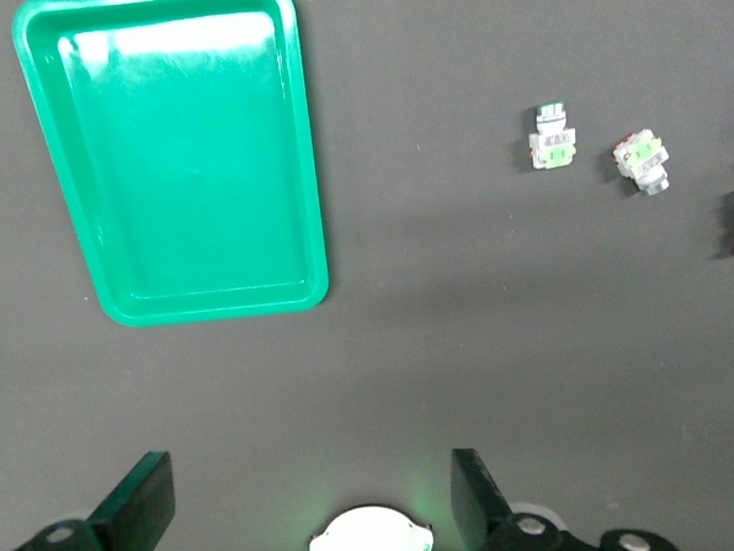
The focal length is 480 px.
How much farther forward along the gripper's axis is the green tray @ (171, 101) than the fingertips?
34 centimeters.
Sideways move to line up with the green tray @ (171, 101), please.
17 centimeters to the left.
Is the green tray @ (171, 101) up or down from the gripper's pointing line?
Up.
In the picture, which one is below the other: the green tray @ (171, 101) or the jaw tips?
The jaw tips.
